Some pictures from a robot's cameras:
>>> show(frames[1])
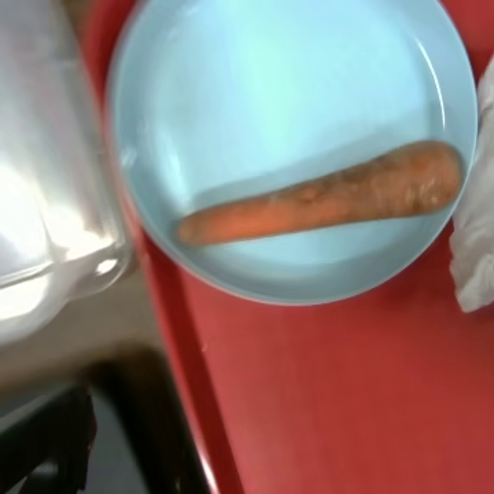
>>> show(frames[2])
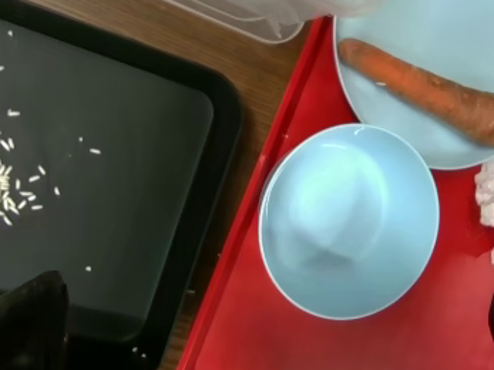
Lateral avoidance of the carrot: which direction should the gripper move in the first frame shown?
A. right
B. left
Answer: B
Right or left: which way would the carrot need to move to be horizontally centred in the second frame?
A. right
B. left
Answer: B
